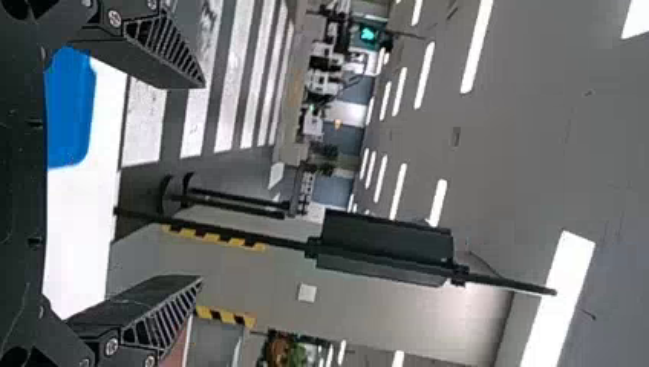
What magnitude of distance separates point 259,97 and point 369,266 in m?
3.40

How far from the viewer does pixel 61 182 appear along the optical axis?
0.46 m

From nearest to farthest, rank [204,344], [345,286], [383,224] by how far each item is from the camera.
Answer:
[383,224], [345,286], [204,344]

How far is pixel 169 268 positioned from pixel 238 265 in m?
0.51

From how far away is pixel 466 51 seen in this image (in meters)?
4.26

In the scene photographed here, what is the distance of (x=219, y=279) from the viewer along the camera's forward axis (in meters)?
2.43

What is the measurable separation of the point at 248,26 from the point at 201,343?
3.76 metres

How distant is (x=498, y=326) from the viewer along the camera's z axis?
2.42 m

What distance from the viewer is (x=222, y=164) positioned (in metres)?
3.51

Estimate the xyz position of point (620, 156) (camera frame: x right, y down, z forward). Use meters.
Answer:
(1.584, -0.134, 1.759)

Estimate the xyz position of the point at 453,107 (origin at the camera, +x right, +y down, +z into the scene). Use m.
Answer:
(1.686, -0.971, 4.332)

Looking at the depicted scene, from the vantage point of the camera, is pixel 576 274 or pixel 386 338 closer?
pixel 576 274

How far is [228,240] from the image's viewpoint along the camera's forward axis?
7.833 feet

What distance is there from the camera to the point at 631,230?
1603 mm

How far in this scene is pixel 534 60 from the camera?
2.72 m

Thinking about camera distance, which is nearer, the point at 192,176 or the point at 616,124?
the point at 616,124

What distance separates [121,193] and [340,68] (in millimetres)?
7075

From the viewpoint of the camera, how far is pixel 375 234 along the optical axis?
1.70 metres

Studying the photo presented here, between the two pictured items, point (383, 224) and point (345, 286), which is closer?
point (383, 224)

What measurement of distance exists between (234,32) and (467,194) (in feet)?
9.32

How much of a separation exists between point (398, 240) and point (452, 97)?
3374 millimetres

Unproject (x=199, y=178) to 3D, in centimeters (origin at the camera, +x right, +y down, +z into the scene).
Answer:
(-108.7, -3.0, 286.6)

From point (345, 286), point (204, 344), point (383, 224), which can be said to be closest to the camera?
point (383, 224)
